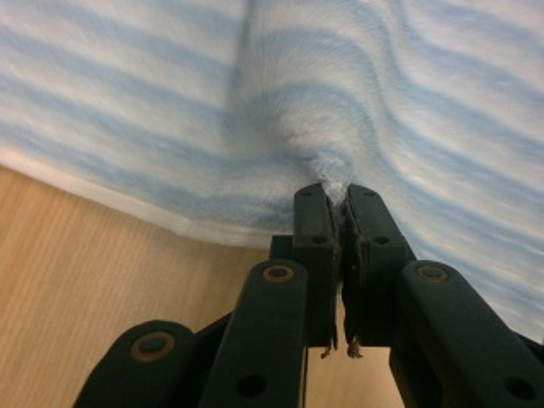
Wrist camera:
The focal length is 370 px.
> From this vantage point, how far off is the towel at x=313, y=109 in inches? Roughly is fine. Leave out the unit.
5
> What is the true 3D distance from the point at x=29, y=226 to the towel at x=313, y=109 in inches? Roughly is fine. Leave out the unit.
5
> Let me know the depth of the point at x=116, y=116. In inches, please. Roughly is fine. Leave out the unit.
6
